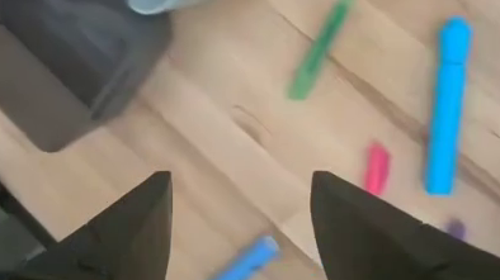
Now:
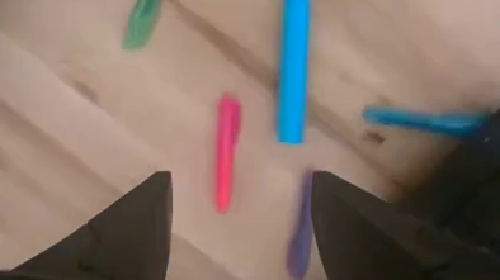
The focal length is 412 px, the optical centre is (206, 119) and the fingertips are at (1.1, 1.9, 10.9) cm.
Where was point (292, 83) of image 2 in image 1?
[442, 139]
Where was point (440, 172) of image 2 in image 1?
out of view
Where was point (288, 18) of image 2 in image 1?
[441, 81]
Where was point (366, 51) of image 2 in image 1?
out of view
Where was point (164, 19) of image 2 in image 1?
[324, 76]
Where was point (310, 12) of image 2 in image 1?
[464, 77]
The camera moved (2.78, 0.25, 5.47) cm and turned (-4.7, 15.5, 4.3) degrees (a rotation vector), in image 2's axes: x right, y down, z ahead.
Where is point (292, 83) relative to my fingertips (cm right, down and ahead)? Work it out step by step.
In image 1: (442, 139)
Lens distortion: small, but the shift is too small to rely on once the turn is undone
Estimated depth ≈ 26.3 cm
Right of the camera = (x − centre x) × depth ÷ focal length = (292 − 206) × 26.3 ÷ 412 = 5.5 cm
Down from the camera = (y − centre y) × depth ÷ focal length = (83 − 119) × 26.3 ÷ 412 = -2.3 cm
Offset = (right, down, depth) − fingertips = (5.5, -2.3, 26.3) − (1.1, 1.9, 10.9) = (4.4, -4.2, 15.4) cm
Would the fingertips close on that exact spot? no
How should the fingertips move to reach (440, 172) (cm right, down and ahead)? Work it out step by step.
In image 1: out of view, so can't triangulate
Estimated depth ≈ 26.7 cm
Right of the camera ≈ 15.3 cm
Down from the camera ≈ 3.5 cm
Offset = (right, down, depth) − fingertips = (15.3, 3.5, 26.7) − (1.1, 1.9, 10.9) = (14.2, 1.6, 15.8) cm
Would the fingertips close on that exact spot? no
